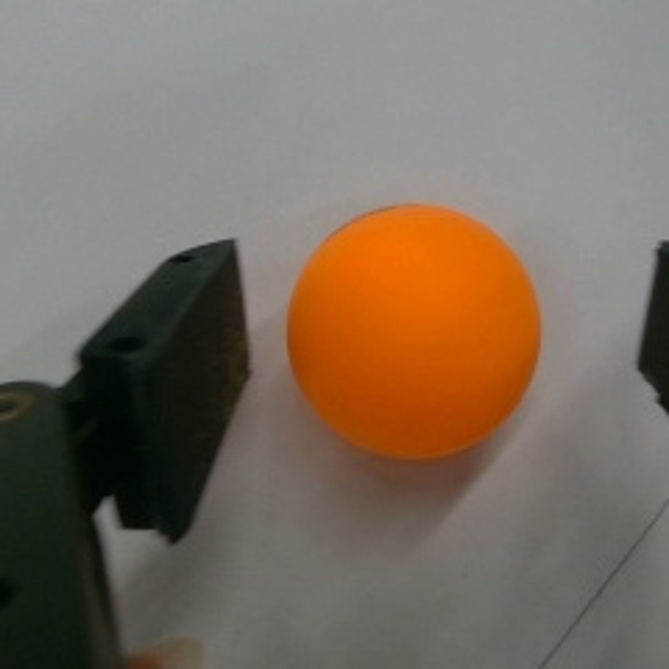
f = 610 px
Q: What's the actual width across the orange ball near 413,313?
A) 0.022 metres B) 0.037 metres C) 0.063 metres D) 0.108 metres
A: B)
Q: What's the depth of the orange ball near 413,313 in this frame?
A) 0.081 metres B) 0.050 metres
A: A)
